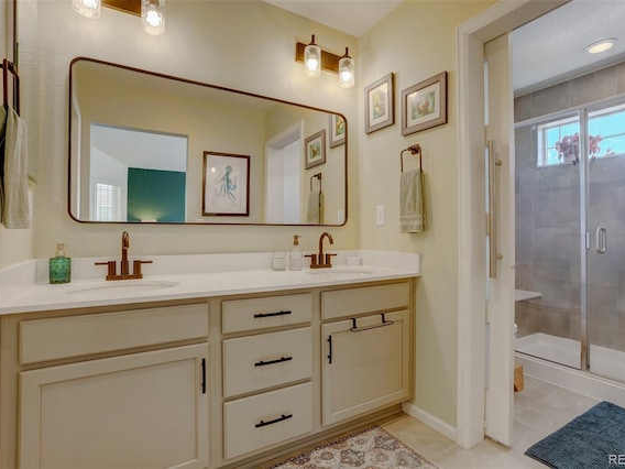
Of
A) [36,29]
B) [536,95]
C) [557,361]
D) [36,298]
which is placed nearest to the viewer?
[36,298]

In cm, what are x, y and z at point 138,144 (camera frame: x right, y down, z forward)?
(-90, -47, 178)

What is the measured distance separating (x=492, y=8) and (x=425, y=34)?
0.44 metres

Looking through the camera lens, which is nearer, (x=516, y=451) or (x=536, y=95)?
(x=516, y=451)

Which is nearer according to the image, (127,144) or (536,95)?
(127,144)

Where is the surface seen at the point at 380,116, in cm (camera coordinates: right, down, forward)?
(46, -79, 220)

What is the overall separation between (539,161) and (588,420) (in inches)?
88.5

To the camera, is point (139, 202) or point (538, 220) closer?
point (139, 202)

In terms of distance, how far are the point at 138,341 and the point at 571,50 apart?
133 inches

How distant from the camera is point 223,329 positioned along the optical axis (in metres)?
1.40

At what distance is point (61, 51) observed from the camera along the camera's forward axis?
1617 mm

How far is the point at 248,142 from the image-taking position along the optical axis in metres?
2.05

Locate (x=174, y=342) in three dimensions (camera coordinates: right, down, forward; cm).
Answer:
(-53, 42, 132)

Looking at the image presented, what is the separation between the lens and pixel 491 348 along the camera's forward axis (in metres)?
1.68

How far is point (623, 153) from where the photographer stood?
102 inches

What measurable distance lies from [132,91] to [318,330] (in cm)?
155

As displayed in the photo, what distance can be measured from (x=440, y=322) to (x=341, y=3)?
6.66 feet

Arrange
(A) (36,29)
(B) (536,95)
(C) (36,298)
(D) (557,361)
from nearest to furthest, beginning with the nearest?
(C) (36,298) < (A) (36,29) < (D) (557,361) < (B) (536,95)

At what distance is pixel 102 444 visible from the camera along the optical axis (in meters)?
1.20

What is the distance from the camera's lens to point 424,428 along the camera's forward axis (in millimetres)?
1829

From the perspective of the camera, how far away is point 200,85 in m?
1.93

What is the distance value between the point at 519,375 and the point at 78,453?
2470 mm

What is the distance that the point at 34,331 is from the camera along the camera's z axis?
3.65ft
